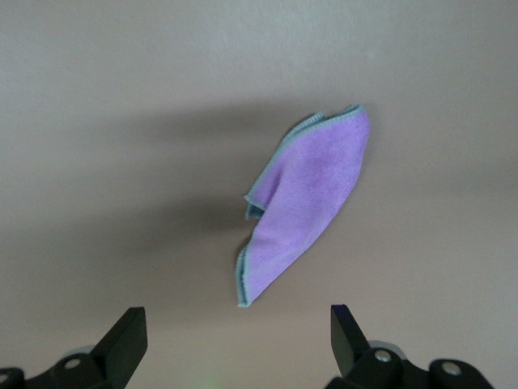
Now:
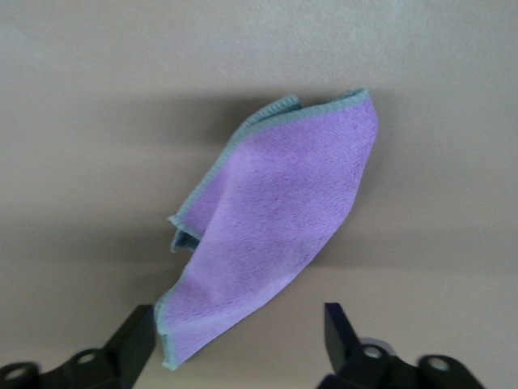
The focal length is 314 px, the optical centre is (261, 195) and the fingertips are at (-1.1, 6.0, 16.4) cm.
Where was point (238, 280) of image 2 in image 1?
[296, 227]
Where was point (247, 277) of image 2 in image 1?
[302, 225]
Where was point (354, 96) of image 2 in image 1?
[355, 110]
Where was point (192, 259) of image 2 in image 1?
[260, 222]
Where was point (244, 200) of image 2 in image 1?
[297, 176]
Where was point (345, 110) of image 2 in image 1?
[351, 118]
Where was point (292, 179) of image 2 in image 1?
[324, 161]
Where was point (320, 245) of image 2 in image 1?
[342, 201]
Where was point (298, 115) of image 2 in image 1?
[325, 123]
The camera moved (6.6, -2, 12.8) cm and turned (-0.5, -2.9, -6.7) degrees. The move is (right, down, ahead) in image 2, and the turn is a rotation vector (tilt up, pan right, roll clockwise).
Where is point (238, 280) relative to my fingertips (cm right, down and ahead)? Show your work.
Match in image 1: (296, 227)
Lens distortion: small
Corrected for the turn = (296, 227) rotated by (0.5, 2.9, 6.7) degrees = (308, 229)
Shift in x = 308 − 238 = 70 px
Pixels from centre = 308 − 261 = 47 px
Depth = (focal length × move right − pixels from centre × move ahead) / shift = (314 × 6.6 − 47 × 12.8) / 70 = (2072.4 − 601.6) / 70 = 1470.8 / 70 = 21.0 cm
Right of the camera = (x − centre x) × depth / focal length = (238 − 261) × 21.0 / 314 = -1.5 cm
Down from the camera = (y − centre y) × depth / focal length = (280 − 195) × 21.0 / 314 = 5.7 cm
From the fingertips = (right, down, depth) − fingertips = (-1.5, 5.7, 21.0) − (-1.1, 6.0, 16.4) = (-0.4, -0.3, 4.6) cm
Would closing now pinch that exact spot? no
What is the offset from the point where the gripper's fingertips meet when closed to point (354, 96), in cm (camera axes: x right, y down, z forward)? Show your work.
Match in image 1: (355, 110)
Lens distortion: small
Corrected for the turn = (355, 110) rotated by (0.5, 2.9, 6.7) degrees = (383, 118)
Shift in x = 383 − 354 = 29 px
Pixels from centre = 383 − 261 = 122 px
Depth = (focal length × move right − pixels from centre × move ahead) / shift = (314 × 6.6 − 122 × 12.8) / 29 = (2072.4 − 1561.6) / 29 = 510.8 / 29 = 17.6 cm
Right of the camera = (x − centre x) × depth / focal length = (354 − 261) × 17.6 / 314 = 5.2 cm
Down from the camera = (y − centre y) × depth / focal length = (96 − 195) × 17.6 / 314 = -5.5 cm
From the fingertips = (right, down, depth) − fingertips = (5.2, -5.5, 17.6) − (-1.1, 6.0, 16.4) = (6.3, -11.5, 1.2) cm
Would closing now pinch that exact spot? no
